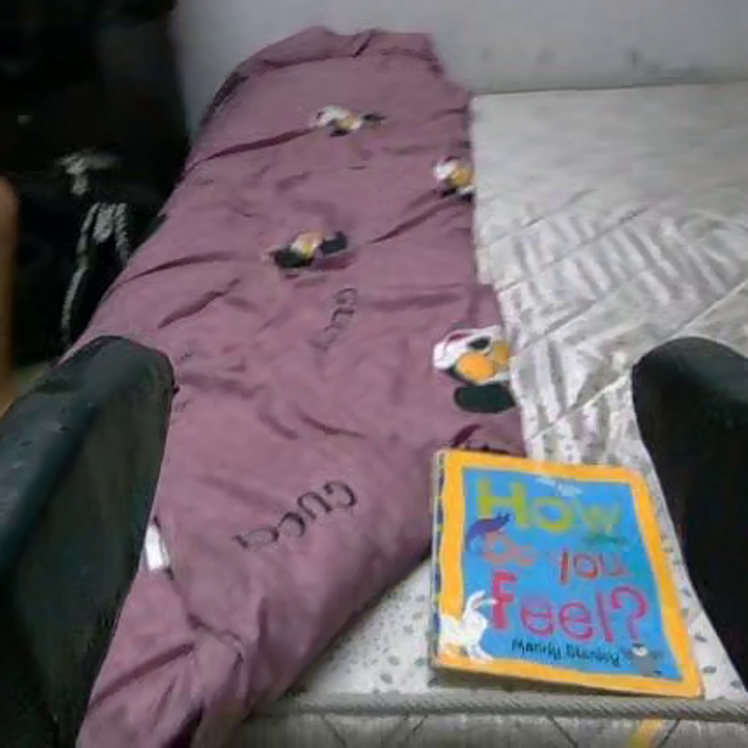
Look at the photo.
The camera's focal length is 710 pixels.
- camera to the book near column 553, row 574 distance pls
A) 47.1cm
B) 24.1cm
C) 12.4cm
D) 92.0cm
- A)
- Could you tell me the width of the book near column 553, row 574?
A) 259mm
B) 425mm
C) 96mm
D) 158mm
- D)
